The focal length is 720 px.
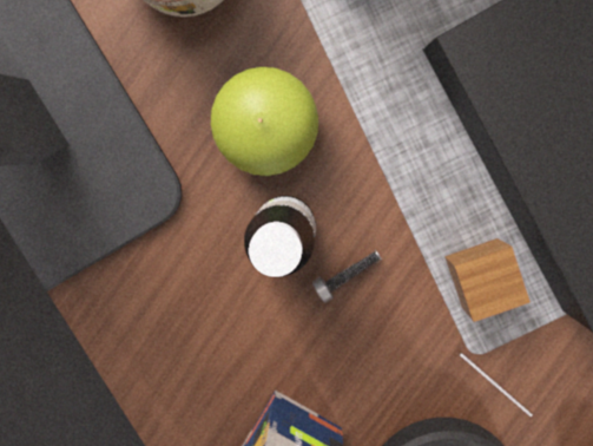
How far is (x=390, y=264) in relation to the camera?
0.545m

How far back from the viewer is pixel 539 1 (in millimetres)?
455

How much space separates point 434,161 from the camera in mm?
532

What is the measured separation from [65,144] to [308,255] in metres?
0.203

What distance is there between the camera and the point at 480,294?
50.0 cm

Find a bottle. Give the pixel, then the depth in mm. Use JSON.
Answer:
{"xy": [281, 236], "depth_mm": 418}

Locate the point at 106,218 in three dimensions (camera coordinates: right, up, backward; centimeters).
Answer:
(-13.9, 0.3, -53.8)

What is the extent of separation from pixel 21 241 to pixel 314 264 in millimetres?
216

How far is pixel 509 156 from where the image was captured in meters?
0.467

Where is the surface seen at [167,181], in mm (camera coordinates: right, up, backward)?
(-94, 31, -533)

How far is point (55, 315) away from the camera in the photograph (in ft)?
1.419

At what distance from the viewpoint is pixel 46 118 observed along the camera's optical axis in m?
0.518

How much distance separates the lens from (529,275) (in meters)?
0.540
